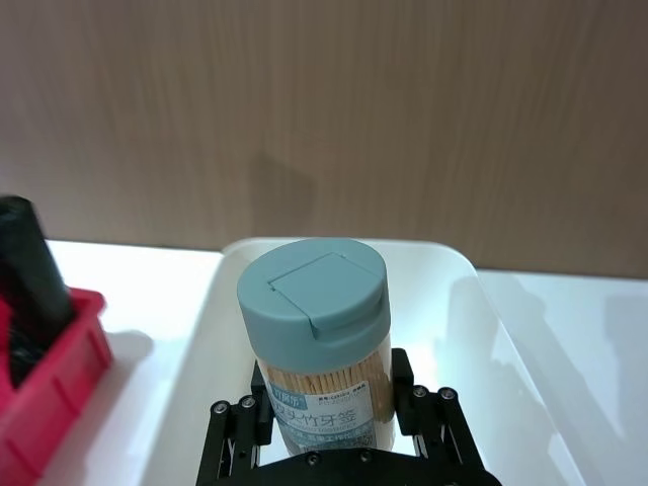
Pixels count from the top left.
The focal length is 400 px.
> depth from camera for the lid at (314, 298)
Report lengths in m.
0.107 metres.
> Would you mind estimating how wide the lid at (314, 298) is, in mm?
41 millimetres.
